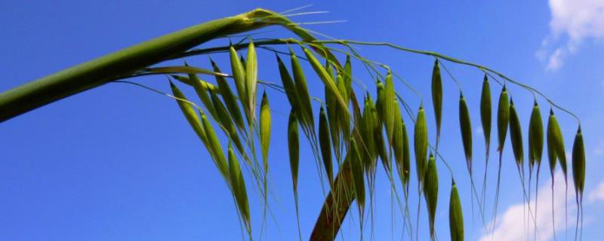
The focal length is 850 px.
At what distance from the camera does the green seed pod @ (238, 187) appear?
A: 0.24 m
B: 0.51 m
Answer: A: 0.24 m
